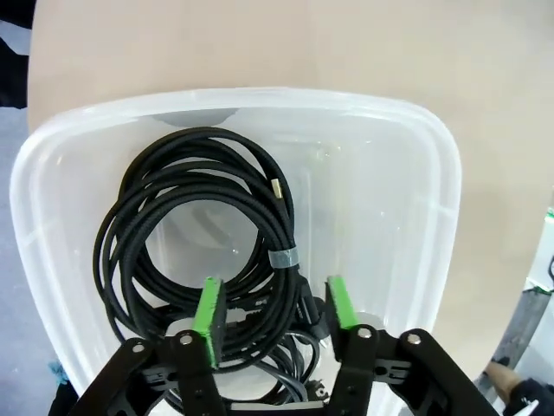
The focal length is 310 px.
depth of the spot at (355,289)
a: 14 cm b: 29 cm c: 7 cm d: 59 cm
b
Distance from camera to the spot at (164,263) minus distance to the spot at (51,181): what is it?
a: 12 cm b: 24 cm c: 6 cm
a
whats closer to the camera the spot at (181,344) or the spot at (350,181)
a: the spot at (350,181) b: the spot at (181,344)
b
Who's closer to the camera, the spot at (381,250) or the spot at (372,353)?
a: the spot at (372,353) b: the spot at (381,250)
a
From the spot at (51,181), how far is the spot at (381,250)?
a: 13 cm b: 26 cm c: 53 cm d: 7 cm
b
